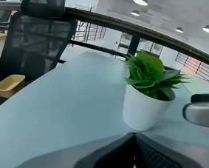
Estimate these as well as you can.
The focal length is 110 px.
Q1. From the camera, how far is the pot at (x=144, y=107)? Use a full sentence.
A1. The distance between the lens and the pot at (x=144, y=107) is 18.6 cm.

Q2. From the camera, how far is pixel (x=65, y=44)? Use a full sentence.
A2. The distance between the lens and pixel (x=65, y=44) is 63.6 cm.

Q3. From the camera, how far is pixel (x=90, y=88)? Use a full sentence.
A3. The distance between the lens and pixel (x=90, y=88) is 36.2 cm.

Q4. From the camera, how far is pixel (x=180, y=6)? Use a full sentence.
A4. The distance between the lens and pixel (x=180, y=6) is 366.0 cm.

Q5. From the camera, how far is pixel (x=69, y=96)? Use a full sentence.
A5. The distance between the lens and pixel (x=69, y=96) is 30.4 cm.

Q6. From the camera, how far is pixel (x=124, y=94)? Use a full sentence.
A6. The distance between the lens and pixel (x=124, y=94) is 36.7 cm.

